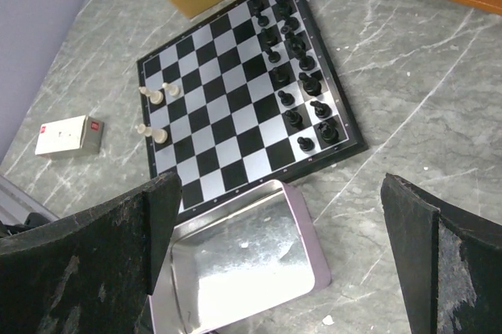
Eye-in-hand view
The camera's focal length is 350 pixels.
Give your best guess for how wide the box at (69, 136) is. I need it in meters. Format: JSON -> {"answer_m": 0.060}
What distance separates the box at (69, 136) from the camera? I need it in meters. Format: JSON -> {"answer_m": 0.539}
